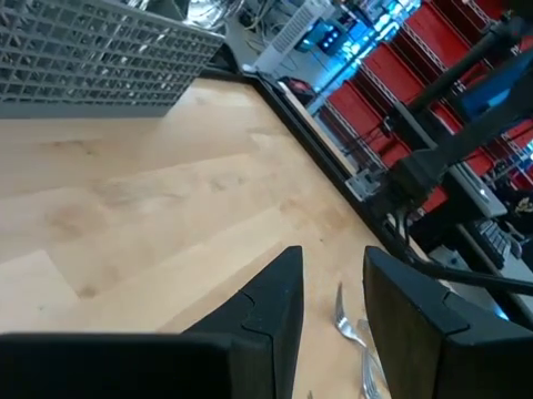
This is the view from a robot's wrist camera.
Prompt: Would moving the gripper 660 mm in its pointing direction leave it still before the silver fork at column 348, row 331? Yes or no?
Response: No.

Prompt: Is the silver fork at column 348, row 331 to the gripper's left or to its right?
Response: It's right for the silver fork at column 348, row 331.

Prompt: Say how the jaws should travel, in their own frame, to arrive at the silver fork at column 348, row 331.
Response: It's 47 mm to the right, 246 mm down and 267 mm forward.

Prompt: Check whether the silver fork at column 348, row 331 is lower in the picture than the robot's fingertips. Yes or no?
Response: Yes.

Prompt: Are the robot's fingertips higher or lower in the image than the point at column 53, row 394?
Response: In the image, the robot's fingertips appear higher than the point at column 53, row 394.

